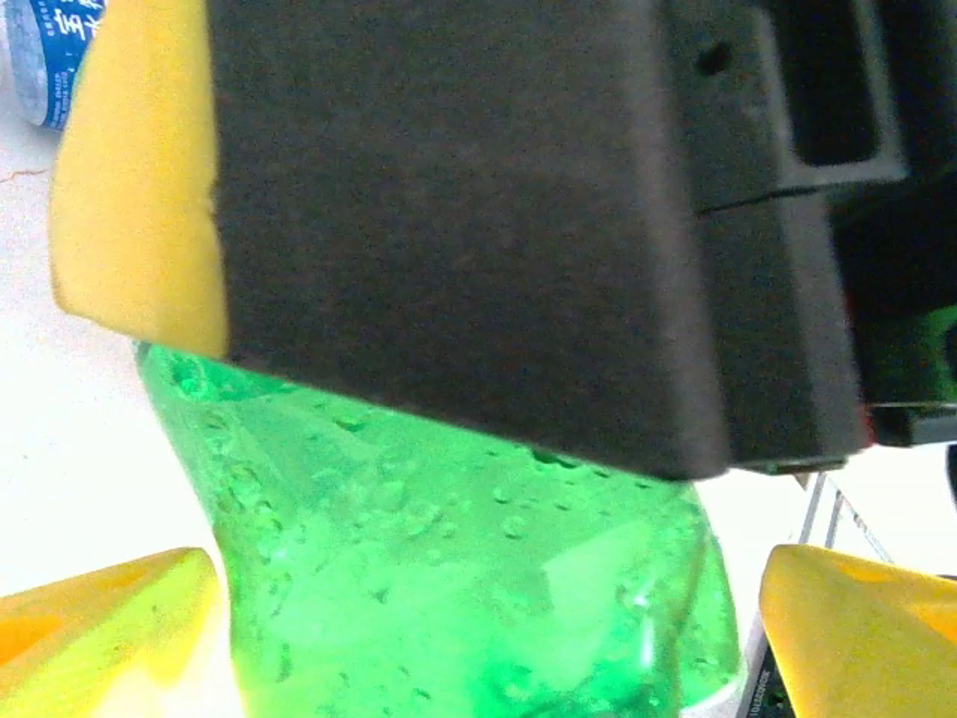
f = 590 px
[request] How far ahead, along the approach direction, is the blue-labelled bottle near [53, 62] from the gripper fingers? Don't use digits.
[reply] twenty-one centimetres
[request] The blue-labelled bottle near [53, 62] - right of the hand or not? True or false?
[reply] false
